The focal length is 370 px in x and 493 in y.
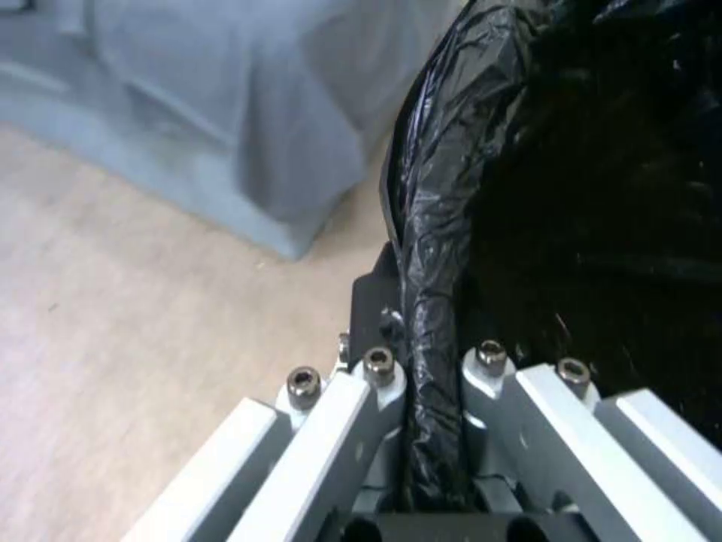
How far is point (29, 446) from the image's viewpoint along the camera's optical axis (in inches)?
19.75

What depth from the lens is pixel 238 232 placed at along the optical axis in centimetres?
61.4

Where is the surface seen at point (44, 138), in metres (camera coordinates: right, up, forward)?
(-0.687, 0.223, 0.791)

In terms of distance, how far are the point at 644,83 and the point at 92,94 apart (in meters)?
0.663

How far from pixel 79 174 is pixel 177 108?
554 millimetres

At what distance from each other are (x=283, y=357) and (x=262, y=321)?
6.5 centimetres

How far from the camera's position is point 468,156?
11.7 centimetres

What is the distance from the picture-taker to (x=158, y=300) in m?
0.610

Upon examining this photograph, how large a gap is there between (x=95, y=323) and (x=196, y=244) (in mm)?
183

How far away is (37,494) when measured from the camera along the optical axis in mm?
465

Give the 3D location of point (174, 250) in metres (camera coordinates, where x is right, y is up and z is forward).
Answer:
(-0.339, 0.034, 0.668)

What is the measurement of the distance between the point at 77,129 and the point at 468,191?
0.797 meters

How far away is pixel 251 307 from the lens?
0.578 meters

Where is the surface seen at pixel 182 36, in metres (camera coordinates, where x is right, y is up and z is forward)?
(-0.206, 0.206, 0.419)

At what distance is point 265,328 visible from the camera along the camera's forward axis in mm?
554

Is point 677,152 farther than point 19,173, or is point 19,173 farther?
point 19,173

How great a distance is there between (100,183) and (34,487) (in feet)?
1.664

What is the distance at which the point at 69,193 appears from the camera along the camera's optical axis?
0.803 metres

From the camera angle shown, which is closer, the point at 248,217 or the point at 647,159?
the point at 647,159

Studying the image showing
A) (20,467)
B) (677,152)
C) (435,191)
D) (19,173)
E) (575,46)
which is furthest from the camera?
(19,173)

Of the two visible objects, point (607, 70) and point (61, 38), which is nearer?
point (607, 70)

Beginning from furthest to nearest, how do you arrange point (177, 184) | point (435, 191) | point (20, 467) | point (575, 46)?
point (177, 184)
point (20, 467)
point (575, 46)
point (435, 191)

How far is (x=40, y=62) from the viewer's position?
570 mm
